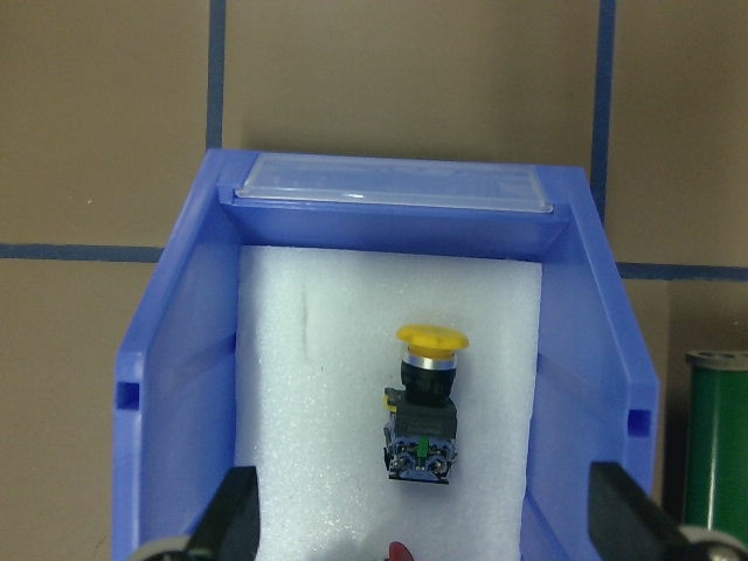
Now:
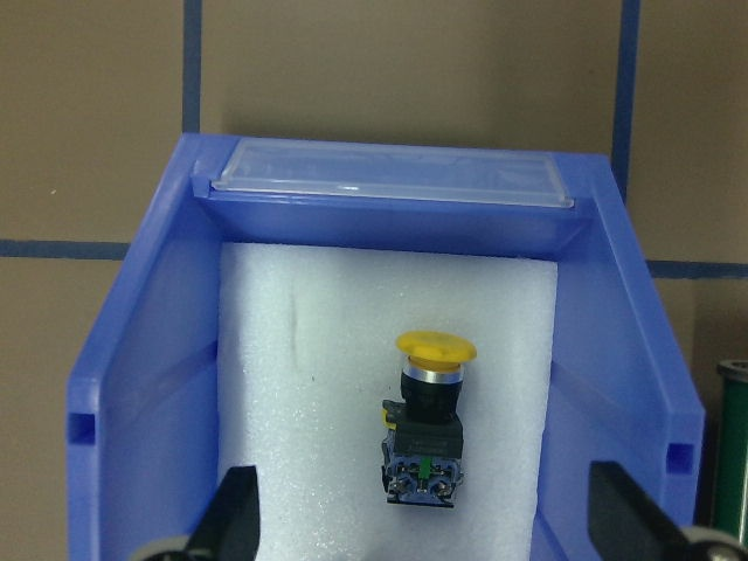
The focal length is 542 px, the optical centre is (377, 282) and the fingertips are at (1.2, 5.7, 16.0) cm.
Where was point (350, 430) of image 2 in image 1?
[354, 416]
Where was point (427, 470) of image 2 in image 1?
[424, 449]
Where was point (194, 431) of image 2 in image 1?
[215, 414]
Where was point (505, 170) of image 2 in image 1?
[494, 180]
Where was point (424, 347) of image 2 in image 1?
[422, 337]
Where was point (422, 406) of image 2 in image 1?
[420, 390]
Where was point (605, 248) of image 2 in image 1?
[580, 248]
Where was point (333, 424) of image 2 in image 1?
[340, 411]
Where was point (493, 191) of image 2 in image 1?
[484, 198]
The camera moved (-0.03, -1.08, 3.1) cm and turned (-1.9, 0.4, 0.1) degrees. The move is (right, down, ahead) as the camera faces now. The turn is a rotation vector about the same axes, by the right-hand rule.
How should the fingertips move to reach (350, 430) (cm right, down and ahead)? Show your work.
Match in image 1: (354, 416)
Lens distortion: small
With the camera's turn undone = (354, 416) rotated by (1.9, -0.4, -0.1) degrees = (351, 397)
Disparity in y = 397 − 430 = -33 px
Pixels from centre = 397 − 282 = 115 px
Depth = (focal length × move down − pixels from centre × move ahead) ÷ disparity = (542 × (-1.08) − 115 × 3.1) ÷ (-33) = (-585.36 − 356.5) ÷ (-33) = -941.86 ÷ (-33) = 28.5 cm
Right of the camera = (x − centre x) × depth ÷ focal length = (350 − 377) × 28.5 ÷ 542 = -1.4 cm
Down from the camera = (y − centre y) × depth ÷ focal length = (430 − 282) × 28.5 ÷ 542 = 7.8 cm
From the fingertips = (right, down, depth) − fingertips = (-1.4, 7.8, 28.5) − (1.2, 5.7, 16.0) = (-2.6, 2.1, 12.5) cm
Between the fingers? no
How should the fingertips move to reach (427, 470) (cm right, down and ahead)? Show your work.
Match in image 1: (424, 449)
Lens distortion: small
With the camera's turn undone = (424, 449) rotated by (1.9, -0.4, -0.1) degrees = (420, 429)
Disparity in y = 429 − 470 = -41 px
Pixels from centre = 429 − 282 = 147 px
Depth = (focal length × move down − pixels from centre × move ahead) ÷ disparity = (542 × (-1.08) − 147 × 3.1) ÷ (-41) = (-585.36 − 455.7) ÷ (-41) = -1041.06 ÷ (-41) = 25.4 cm
Right of the camera = (x − centre x) × depth ÷ focal length = (427 − 377) × 25.4 ÷ 542 = 2.3 cm
Down from the camera = (y − centre y) × depth ÷ focal length = (470 − 282) × 25.4 ÷ 542 = 8.8 cm
From the fingertips = (right, down, depth) − fingertips = (2.3, 8.8, 25.4) − (1.2, 5.7, 16.0) = (1.1, 3.1, 9.4) cm
Between the fingers? no
